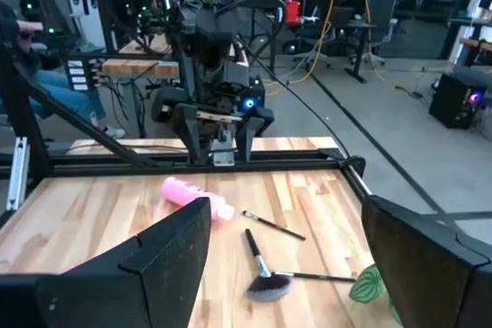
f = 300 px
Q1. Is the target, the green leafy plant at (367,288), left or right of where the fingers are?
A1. That's right.

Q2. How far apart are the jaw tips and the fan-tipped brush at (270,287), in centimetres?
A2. roughly 39.6 centimetres

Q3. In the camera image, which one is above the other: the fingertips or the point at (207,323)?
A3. The fingertips appear above the point at (207,323) in the camera image.

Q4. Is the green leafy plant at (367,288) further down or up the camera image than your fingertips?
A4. In the camera image, the green leafy plant at (367,288) appears further down.

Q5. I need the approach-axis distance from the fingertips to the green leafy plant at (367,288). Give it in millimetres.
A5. The green leafy plant at (367,288) is 224 millimetres ahead.

